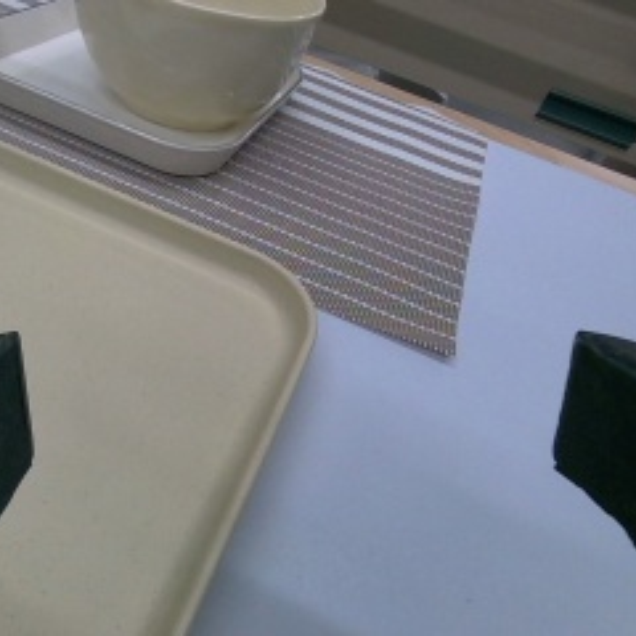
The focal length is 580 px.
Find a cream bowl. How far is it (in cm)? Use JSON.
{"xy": [194, 59], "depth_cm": 24.1}
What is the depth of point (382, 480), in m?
0.167
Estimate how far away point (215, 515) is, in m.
0.141
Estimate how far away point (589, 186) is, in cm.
35.6
